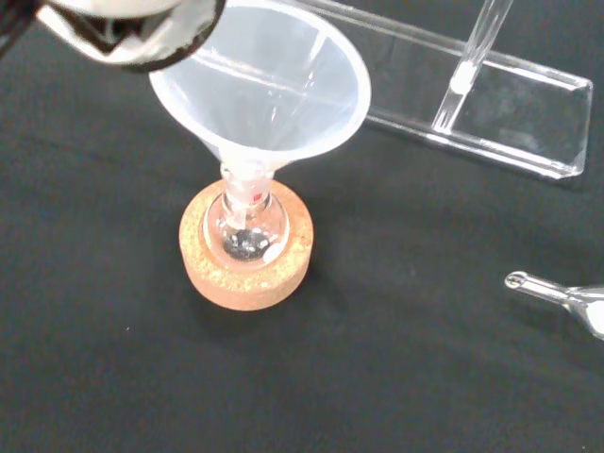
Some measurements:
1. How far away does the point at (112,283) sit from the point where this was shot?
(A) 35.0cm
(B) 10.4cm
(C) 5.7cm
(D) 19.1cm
A
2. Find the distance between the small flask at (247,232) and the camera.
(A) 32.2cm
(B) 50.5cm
A
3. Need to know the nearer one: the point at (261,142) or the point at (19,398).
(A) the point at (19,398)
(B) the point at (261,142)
B
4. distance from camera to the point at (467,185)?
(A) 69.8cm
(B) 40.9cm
B
